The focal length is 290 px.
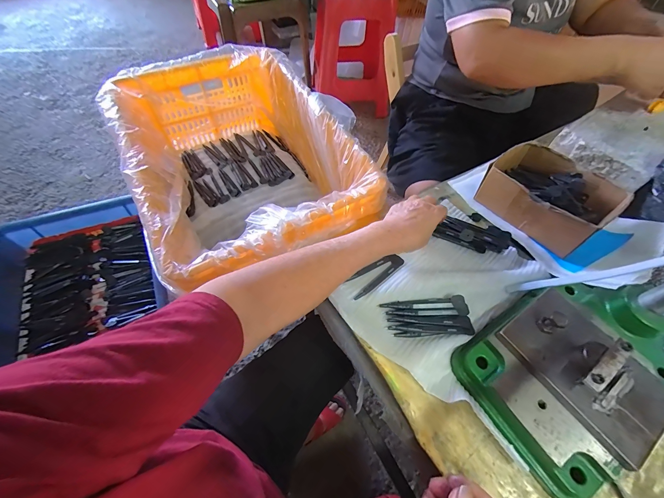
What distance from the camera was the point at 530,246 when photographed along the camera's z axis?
423 mm

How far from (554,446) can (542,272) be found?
8.42 inches

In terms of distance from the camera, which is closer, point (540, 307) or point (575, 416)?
point (575, 416)

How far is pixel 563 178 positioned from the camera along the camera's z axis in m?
0.44

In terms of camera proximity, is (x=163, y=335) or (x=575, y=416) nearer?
(x=163, y=335)

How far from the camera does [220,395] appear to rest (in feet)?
1.44

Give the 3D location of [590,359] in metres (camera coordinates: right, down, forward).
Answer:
(0.257, 0.110, 0.291)

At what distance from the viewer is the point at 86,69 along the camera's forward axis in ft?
4.48

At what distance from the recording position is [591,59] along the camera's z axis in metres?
0.45

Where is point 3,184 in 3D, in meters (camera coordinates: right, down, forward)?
(-1.165, -0.229, 1.036)

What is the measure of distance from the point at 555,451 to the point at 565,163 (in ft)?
1.31

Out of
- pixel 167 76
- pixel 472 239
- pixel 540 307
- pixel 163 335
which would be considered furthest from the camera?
pixel 167 76

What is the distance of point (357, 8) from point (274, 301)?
4.125ft

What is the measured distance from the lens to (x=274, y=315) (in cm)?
28.3

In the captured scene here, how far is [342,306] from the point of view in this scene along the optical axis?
14.52 inches

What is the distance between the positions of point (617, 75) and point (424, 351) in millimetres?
513

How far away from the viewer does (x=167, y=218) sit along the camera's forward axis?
0.41m

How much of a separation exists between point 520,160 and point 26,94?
1.75 meters

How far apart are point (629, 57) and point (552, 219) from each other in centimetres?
27.8

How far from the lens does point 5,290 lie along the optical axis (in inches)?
21.05

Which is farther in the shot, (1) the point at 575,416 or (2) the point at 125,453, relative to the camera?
(1) the point at 575,416

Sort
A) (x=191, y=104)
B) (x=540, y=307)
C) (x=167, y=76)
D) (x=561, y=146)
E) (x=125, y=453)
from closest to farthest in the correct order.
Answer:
1. (x=125, y=453)
2. (x=540, y=307)
3. (x=561, y=146)
4. (x=167, y=76)
5. (x=191, y=104)

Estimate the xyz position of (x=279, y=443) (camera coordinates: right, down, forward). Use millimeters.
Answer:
(-77, 287, 432)
